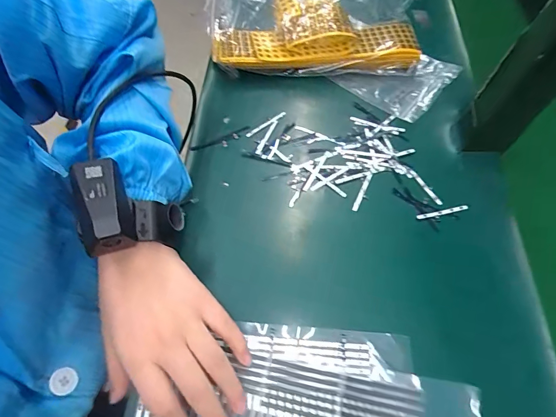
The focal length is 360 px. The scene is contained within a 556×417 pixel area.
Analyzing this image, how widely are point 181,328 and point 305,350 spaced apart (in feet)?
0.358

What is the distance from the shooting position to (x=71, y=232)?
0.299 meters

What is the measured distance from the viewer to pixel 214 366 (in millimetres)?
266

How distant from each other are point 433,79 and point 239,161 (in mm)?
278

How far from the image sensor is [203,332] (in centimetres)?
27.0

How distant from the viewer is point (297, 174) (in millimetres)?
397

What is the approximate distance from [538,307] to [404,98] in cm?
27.4

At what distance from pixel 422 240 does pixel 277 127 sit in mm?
208

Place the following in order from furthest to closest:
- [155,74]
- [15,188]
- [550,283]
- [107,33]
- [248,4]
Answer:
[248,4] > [550,283] > [155,74] > [107,33] > [15,188]

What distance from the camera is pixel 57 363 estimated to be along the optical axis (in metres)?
0.276

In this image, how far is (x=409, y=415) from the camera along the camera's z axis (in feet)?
0.874

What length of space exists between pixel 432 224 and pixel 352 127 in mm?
149

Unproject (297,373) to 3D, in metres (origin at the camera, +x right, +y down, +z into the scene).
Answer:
(0.016, 0.138, 0.297)

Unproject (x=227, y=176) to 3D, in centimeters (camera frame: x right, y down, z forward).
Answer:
(-5.5, -3.5, 39.0)

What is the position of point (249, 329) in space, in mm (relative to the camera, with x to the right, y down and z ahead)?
(-25, 106, 314)

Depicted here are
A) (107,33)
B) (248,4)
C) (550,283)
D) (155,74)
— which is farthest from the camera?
(248,4)

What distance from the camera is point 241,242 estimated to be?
0.350m

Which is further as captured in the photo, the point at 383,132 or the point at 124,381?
the point at 383,132

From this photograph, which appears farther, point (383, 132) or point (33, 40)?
point (383, 132)

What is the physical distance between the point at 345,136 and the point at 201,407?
31.8 cm

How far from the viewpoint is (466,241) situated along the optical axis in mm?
364

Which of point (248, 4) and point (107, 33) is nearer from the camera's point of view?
point (107, 33)

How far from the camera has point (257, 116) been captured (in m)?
0.440
